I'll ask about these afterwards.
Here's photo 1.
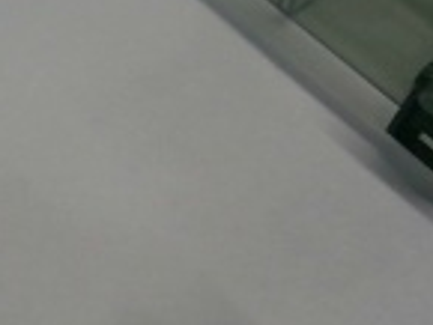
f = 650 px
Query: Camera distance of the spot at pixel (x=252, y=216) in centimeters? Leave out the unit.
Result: 16.2
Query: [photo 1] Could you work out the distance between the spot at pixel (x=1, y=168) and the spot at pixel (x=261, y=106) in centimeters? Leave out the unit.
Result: 7.0
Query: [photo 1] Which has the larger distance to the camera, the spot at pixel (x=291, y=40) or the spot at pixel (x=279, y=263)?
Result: spot at pixel (x=291, y=40)
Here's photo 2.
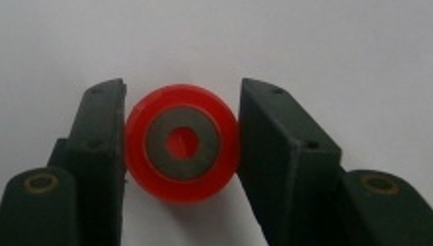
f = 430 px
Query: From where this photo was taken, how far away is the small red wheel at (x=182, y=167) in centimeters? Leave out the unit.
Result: 8.8
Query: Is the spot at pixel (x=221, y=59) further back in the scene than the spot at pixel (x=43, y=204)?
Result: Yes
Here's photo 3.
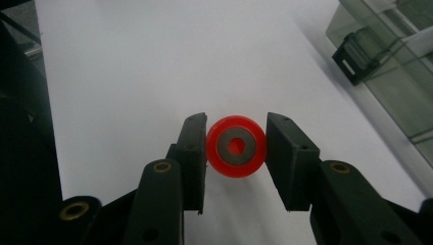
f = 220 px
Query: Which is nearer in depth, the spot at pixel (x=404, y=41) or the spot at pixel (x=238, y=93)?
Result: spot at pixel (x=404, y=41)
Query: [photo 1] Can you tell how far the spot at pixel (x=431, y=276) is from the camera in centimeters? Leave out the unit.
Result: 15.8
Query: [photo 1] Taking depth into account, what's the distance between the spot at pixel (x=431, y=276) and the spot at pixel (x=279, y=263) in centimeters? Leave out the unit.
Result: 3.5
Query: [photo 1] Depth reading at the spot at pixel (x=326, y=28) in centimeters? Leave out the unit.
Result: 18.3
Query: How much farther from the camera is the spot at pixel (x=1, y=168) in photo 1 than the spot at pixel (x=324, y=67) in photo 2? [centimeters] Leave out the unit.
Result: 2.1
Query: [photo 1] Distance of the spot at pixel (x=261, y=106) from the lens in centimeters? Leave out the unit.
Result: 17.9
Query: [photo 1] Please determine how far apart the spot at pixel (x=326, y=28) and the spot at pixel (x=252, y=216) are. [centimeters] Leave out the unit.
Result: 5.6
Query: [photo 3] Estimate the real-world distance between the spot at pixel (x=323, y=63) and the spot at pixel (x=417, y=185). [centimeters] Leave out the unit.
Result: 9.5
